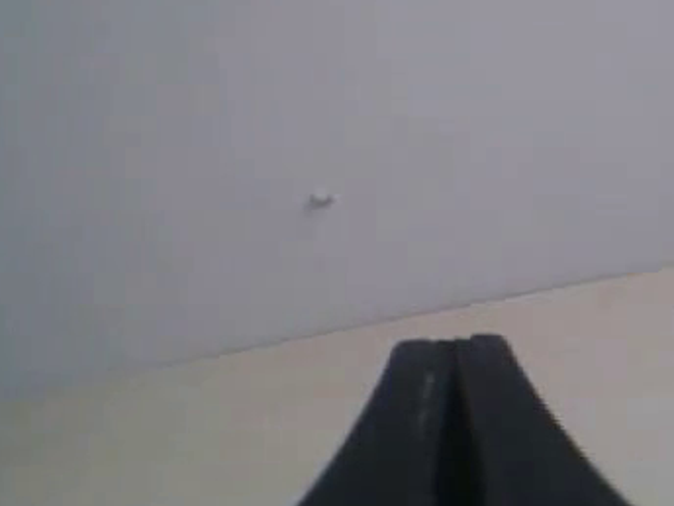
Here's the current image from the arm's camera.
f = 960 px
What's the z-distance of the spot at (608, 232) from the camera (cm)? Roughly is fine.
74 cm
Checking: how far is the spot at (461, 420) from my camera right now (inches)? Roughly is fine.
4 in
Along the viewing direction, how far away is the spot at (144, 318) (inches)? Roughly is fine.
39 in
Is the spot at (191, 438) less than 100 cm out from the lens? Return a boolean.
True
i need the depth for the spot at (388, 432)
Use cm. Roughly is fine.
9 cm
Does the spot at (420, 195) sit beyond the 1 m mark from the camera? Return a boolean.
False
